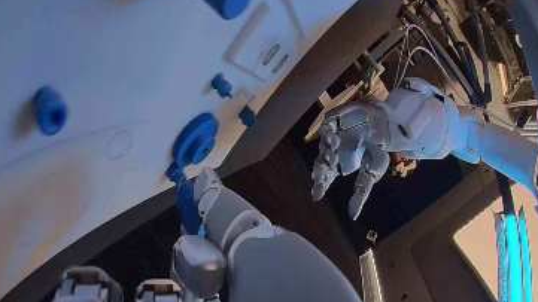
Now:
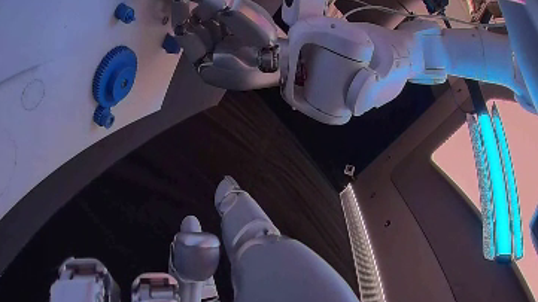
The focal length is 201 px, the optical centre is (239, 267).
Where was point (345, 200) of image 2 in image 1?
[364, 264]
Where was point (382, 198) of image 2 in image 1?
[401, 270]
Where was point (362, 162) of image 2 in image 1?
[386, 230]
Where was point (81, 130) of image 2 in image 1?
[151, 180]
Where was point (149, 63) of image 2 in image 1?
[225, 128]
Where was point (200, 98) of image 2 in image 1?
[251, 155]
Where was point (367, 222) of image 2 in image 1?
[383, 292]
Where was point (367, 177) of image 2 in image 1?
[388, 246]
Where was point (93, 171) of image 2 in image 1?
[149, 214]
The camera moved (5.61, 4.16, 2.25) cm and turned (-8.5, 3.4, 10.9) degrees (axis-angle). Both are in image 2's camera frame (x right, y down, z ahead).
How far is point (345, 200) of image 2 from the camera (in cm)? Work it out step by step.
Same point in image 1: (364, 264)
Lens distortion: too large to triangulate
Depth ~ 263.7 cm
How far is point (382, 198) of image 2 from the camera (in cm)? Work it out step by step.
Same point in image 1: (401, 270)
Lens distortion: too large to triangulate
Depth ~ 203.0 cm
